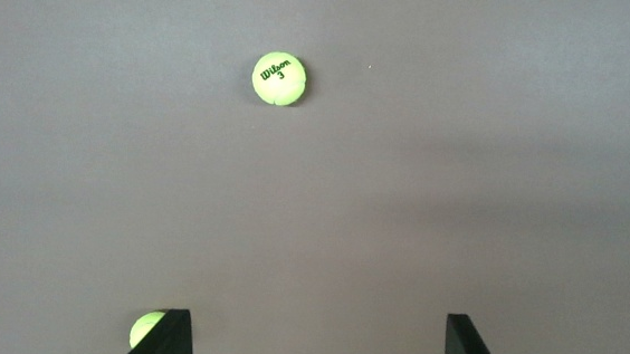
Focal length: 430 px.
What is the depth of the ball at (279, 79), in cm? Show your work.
Actual size ≈ 6.7 cm
Opposite edges: (279, 51), (279, 105)
Size in pixels = 105 − 51 = 54 px
Distance = focal length × actual size ÷ size in pixels = 430 × 6.7 ÷ 54 = 53.4 cm
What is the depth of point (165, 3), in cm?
57.9
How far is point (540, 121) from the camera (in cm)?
61.8
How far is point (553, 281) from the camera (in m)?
0.67
